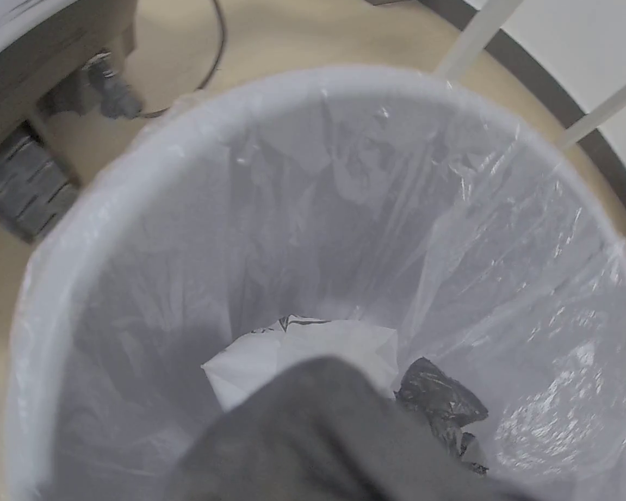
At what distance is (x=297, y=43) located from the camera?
466 millimetres

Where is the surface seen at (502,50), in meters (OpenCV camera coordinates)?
(0.576, -0.643, 0.672)

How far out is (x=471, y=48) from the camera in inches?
11.65

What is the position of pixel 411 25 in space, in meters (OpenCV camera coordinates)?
(0.249, -0.605, 0.618)

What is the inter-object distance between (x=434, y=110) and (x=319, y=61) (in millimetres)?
475

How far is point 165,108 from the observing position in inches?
13.70

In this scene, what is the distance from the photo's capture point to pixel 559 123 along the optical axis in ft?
2.259

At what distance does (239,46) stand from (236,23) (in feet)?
0.284

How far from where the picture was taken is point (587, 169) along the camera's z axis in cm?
63.8

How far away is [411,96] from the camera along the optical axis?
8.1 cm

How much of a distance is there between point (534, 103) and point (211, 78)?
0.900 metres

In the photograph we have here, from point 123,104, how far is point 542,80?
3.477 ft

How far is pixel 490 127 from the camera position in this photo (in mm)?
89

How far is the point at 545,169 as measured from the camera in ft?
0.310

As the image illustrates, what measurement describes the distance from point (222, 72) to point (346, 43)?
27.8 centimetres

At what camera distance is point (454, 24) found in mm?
690

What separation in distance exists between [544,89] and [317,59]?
2.507 ft

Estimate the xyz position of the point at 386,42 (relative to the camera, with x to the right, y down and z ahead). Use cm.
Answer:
(15.7, -47.6, 55.2)
